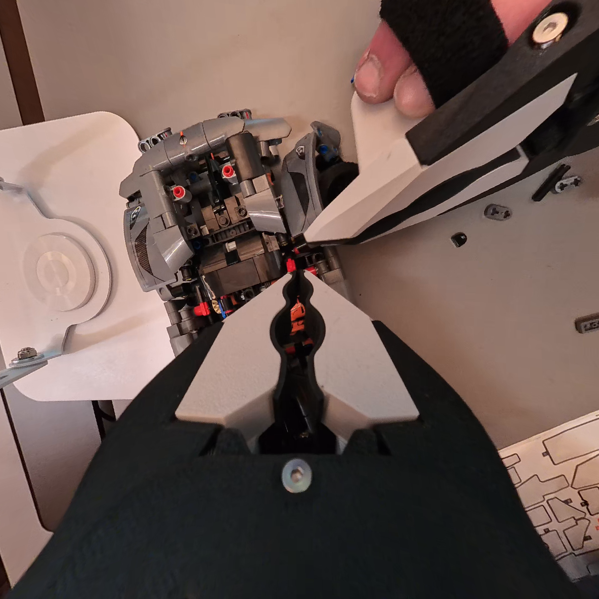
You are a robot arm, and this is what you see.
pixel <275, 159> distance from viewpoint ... 15 cm.
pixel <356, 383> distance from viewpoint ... 7 cm.
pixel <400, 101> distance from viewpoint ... 9 cm.
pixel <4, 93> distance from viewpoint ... 20 cm.
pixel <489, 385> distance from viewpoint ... 19 cm.
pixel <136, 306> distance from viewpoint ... 21 cm.
